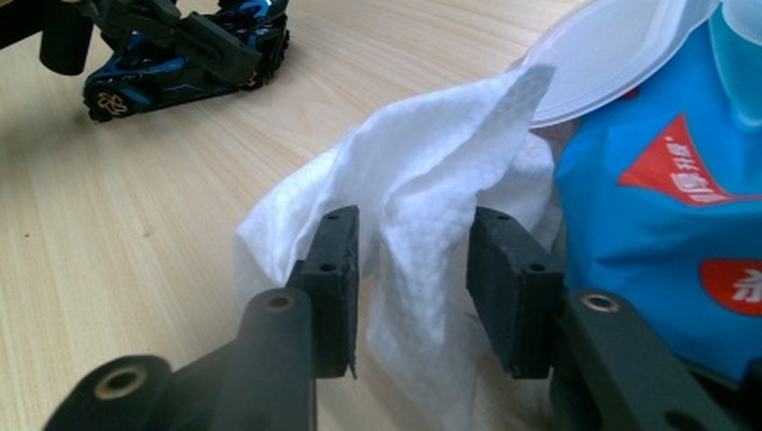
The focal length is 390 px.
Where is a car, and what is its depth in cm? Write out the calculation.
Location: (168, 69)
Edges: (101, 66), (287, 26)
Size in the image = sqrt((287 - 101)^2 + (66 - 26)^2) = 190 px
Physical size: about 12.2 cm
Depth = focal length * physical size / size in the image = 390 * 12.2 / 190 = 25.0 cm
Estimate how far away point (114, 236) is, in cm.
18.1
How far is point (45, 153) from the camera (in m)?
0.245
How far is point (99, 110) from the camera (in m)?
0.247
